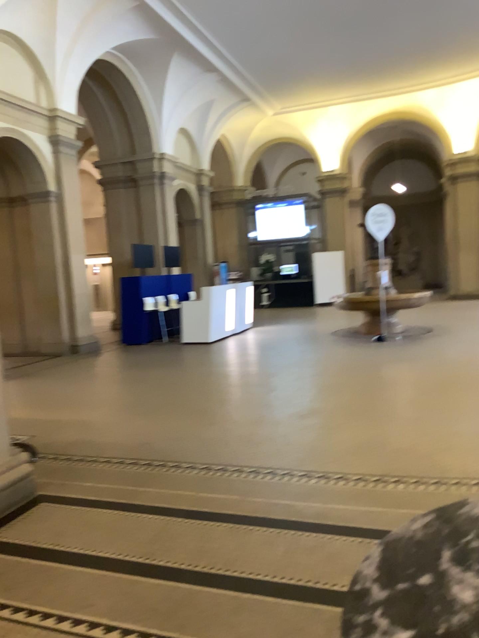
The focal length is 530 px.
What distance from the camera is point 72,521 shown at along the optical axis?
3158 mm

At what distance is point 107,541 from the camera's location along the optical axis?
2879 millimetres

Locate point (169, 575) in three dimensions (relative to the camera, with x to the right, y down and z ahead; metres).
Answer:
(-0.33, 1.26, 2.50)

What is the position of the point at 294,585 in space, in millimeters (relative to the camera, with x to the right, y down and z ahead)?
(251, 1228, 2359)

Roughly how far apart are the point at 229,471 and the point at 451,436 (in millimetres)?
1768

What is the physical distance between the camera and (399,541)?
2.00 feet

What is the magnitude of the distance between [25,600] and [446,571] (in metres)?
2.41

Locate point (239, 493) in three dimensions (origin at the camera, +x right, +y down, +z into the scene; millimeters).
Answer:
(7, 1176, 3408)

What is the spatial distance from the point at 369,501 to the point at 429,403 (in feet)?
6.86

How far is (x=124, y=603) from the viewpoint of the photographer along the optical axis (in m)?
2.33

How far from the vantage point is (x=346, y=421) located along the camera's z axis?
4.72m

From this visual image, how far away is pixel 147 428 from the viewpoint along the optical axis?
482cm

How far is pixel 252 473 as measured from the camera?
3725 mm

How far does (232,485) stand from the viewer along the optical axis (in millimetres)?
3529

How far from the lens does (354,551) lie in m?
2.62
